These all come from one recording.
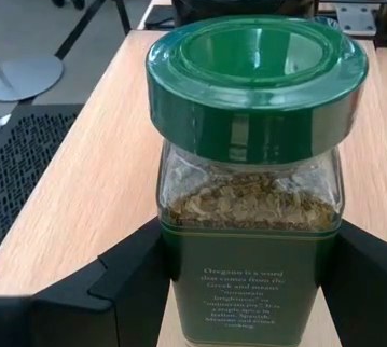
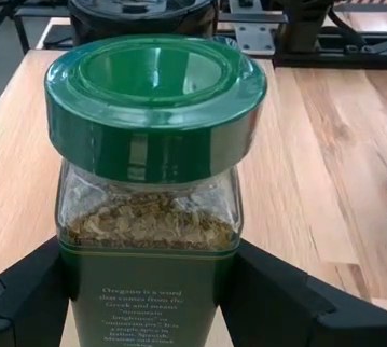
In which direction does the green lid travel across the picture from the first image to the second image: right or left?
Left

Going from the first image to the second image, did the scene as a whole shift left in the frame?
Yes

